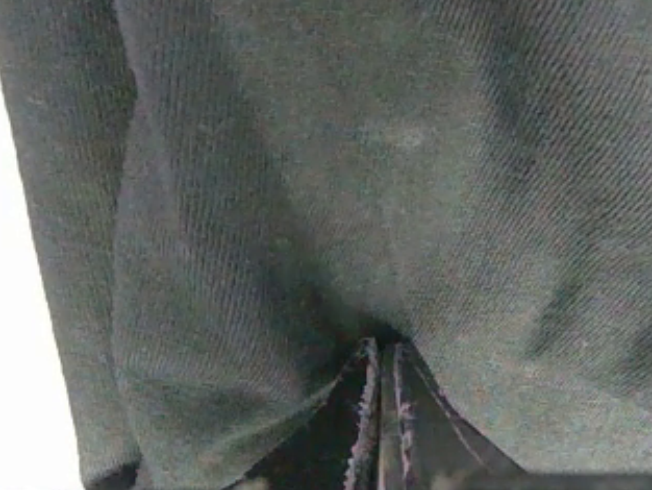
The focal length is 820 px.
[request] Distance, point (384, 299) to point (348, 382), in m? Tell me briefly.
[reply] Straight line: 0.014 meters.
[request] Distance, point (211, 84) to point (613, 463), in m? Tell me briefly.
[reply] Straight line: 0.110 meters.
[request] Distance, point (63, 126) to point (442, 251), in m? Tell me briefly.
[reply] Straight line: 0.055 meters.
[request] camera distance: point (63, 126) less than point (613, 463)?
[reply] Yes.
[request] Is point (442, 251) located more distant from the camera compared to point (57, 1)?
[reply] Yes.
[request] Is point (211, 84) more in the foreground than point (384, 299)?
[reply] Yes.
